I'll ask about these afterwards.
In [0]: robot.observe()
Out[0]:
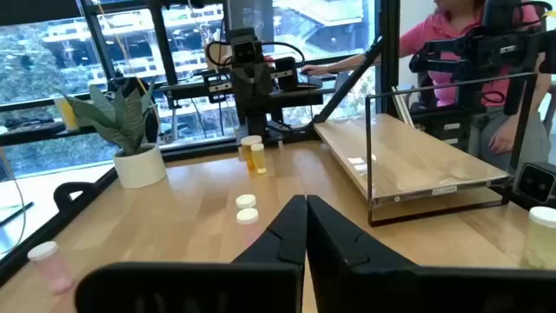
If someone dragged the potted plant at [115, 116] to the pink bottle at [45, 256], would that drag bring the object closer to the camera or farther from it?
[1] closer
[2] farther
1
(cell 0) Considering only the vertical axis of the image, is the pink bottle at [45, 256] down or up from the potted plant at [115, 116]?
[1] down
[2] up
1
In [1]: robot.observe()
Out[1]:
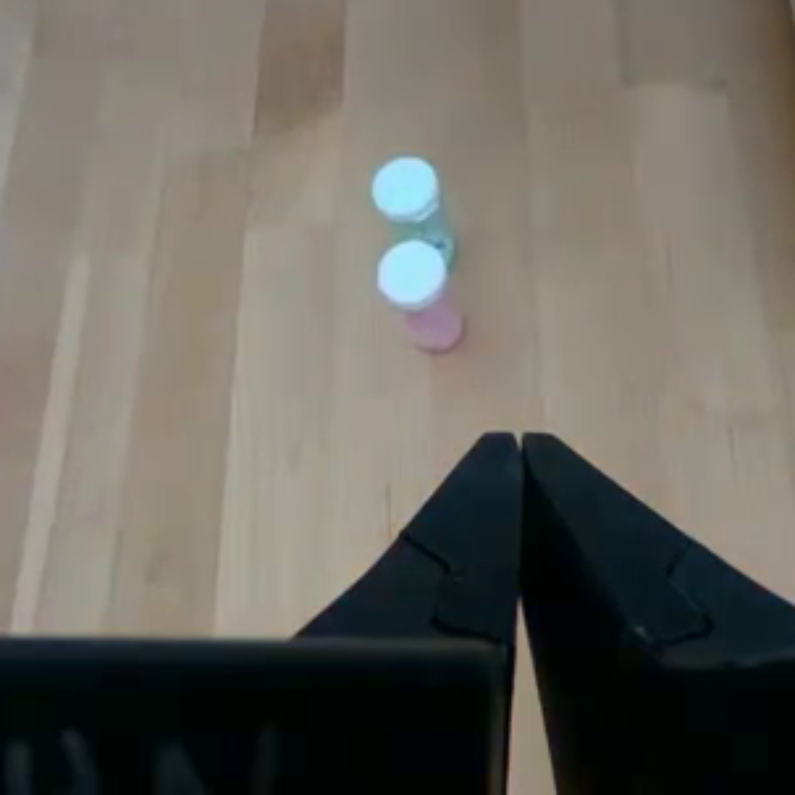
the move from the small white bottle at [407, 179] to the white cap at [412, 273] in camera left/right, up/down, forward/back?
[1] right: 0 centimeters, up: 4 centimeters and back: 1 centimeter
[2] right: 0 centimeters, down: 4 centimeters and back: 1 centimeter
2
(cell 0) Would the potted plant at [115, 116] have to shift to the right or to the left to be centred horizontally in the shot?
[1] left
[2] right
2
